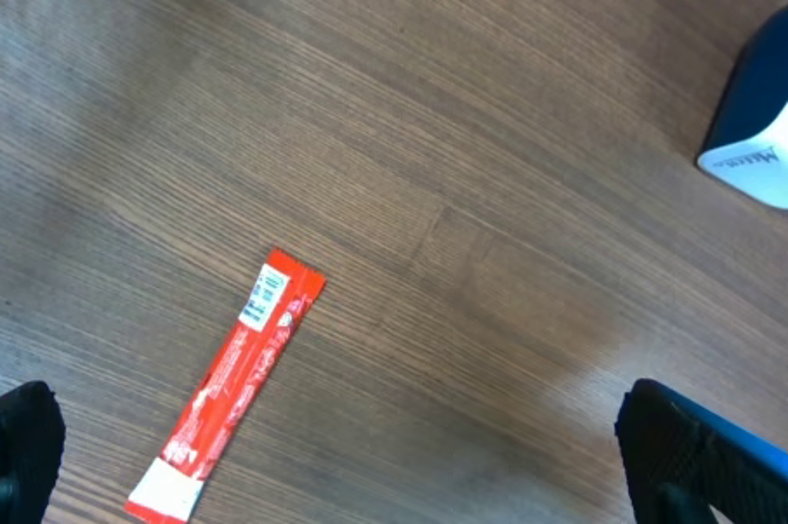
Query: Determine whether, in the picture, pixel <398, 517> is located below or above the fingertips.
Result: below
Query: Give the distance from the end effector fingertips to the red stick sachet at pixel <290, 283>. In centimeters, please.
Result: 21.9 cm
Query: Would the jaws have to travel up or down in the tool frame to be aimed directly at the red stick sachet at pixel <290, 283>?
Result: down
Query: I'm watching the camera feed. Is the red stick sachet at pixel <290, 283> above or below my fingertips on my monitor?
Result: above
